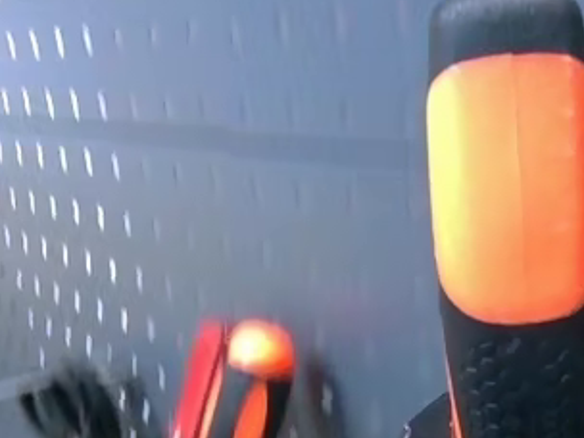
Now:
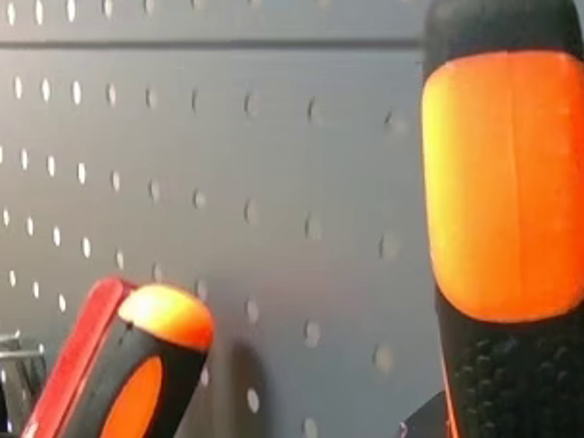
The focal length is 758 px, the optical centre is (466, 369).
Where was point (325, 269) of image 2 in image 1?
[374, 304]
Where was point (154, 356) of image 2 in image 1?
[260, 385]
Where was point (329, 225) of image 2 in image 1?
[372, 273]
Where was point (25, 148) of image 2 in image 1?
[100, 207]
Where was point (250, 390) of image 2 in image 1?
[326, 390]
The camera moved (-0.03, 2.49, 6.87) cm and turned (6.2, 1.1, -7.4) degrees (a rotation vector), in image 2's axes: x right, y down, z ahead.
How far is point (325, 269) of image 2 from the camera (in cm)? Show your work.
In image 1: (374, 304)
Lens distortion: small
With the camera's turn undone = (374, 304) rotated by (-6.2, -1.1, 7.4) degrees = (363, 374)
Parallax in y = 374 − 269 = 105 px
Pixels from centre = 374 − 369 = 5 px
Depth = (focal length × move down − pixels from centre × move ahead) / parallax = (758 × 2.49 − 5 × 6.87) / 105 = (1887.42 − 34.35) / 105 = 1853.07 / 105 = 17.6 cm
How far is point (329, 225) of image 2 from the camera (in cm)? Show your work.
In image 1: (372, 273)
Lens distortion: small
With the camera's turn undone = (372, 273) rotated by (-6.2, -1.1, 7.4) degrees = (366, 343)
Parallax in y = 343 − 225 = 118 px
Pixels from centre = 343 − 369 = -26 px
Depth = (focal length × move down − pixels from centre × move ahead) / parallax = (758 × 2.49 − (-26) × 6.87) / 118 = (1887.42 − (-178.62)) / 118 = 2066.04 / 118 = 17.5 cm
